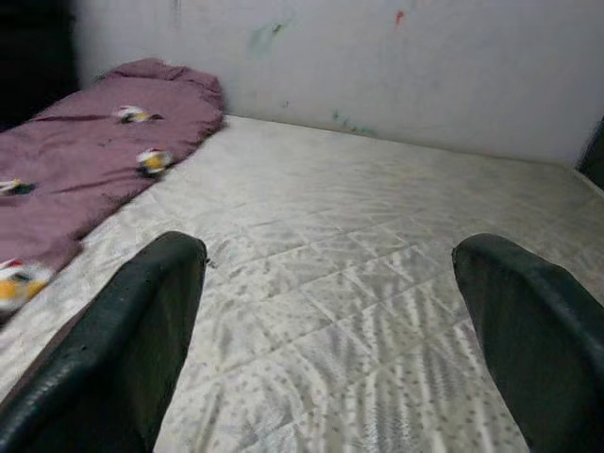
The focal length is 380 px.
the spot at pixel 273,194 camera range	91.4 centimeters
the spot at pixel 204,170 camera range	98.9 centimeters
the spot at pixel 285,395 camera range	47.9 centimeters
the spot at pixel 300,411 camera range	46.4 centimeters
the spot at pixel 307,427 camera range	44.8 centimeters
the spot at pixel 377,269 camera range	71.6 centimeters
